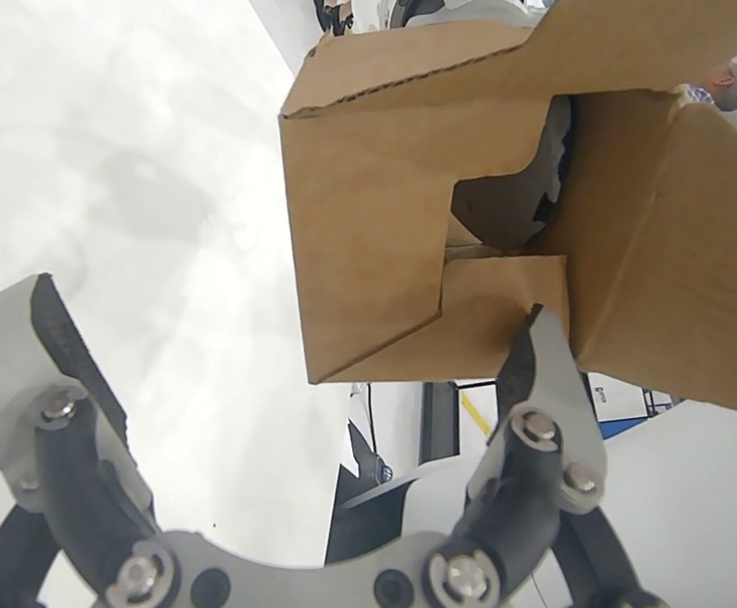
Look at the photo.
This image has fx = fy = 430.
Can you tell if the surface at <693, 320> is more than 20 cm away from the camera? no
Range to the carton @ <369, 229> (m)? ~0.100 m
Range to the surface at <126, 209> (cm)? ~30.9 cm
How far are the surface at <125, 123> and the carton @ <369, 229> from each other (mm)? ~326 mm
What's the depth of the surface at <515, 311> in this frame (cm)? ~12.7 cm
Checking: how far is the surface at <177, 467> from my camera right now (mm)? ~305 mm
